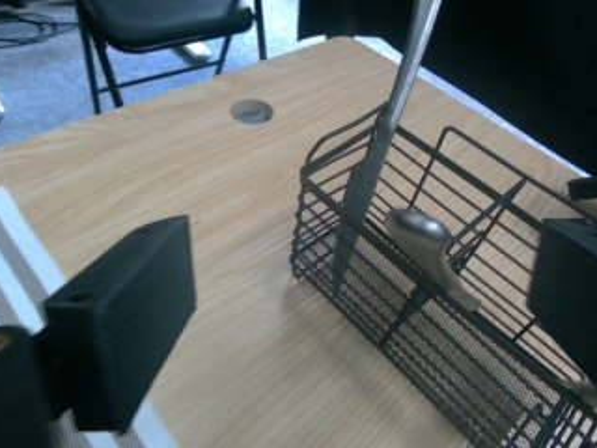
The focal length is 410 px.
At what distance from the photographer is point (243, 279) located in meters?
0.331

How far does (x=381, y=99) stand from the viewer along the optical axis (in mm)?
514

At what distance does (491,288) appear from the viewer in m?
0.320

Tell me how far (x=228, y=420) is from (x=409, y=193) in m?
0.269

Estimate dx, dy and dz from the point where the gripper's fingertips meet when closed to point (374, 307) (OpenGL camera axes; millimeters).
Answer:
(42, -57, -200)

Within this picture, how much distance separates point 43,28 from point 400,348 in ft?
6.623

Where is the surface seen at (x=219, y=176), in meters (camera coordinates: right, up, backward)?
(-0.077, 0.047, -0.403)

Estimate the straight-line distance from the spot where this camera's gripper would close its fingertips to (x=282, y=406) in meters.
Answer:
0.196

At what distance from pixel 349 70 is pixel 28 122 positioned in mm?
1227

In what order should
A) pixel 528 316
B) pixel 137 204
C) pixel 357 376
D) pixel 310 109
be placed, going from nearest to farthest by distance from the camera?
pixel 357 376 → pixel 528 316 → pixel 137 204 → pixel 310 109

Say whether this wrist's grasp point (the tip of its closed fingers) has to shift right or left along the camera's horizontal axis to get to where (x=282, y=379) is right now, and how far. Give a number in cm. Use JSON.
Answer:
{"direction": "left", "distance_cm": 2.8}

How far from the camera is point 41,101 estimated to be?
1.420 metres

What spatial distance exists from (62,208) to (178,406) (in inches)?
8.11

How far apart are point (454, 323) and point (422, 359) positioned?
0.043m

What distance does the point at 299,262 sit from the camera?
0.338 metres

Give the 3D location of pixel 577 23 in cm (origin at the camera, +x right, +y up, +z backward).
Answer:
(74.3, 53.5, -102.4)

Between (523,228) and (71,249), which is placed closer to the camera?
(71,249)

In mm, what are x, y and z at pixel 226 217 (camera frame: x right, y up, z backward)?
(-64, 6, -370)

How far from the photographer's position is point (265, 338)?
300 mm

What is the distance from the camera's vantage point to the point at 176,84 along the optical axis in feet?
4.898

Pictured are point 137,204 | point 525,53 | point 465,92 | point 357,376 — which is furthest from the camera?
point 465,92

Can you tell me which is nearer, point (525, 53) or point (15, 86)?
point (525, 53)

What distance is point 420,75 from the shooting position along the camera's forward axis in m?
1.692

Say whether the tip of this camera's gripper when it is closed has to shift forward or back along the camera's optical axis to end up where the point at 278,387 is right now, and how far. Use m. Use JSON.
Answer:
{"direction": "forward", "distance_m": 0.166}

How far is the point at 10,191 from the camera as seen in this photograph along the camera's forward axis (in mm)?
370

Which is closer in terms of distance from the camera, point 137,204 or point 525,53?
point 137,204

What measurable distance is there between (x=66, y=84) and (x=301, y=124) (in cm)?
137.1
